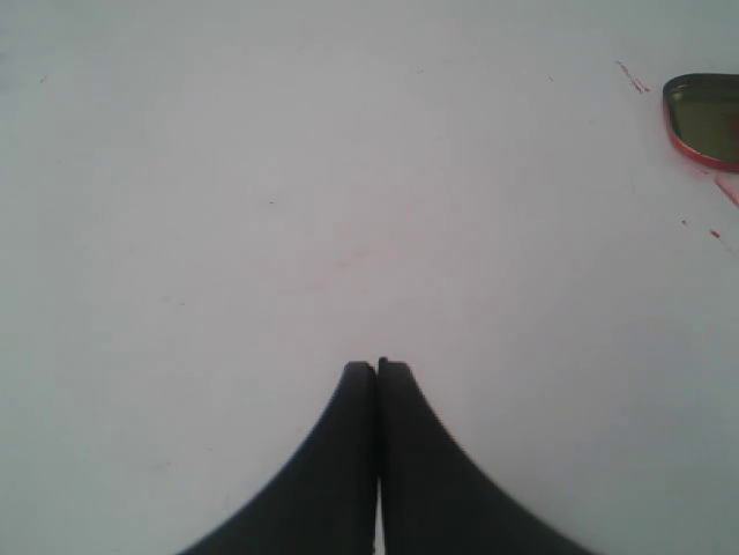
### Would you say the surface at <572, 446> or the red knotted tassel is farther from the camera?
not in view

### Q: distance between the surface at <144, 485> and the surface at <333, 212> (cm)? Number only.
17.4

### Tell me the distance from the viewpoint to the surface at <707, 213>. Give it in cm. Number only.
32.1

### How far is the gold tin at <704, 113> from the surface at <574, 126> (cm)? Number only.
8.0

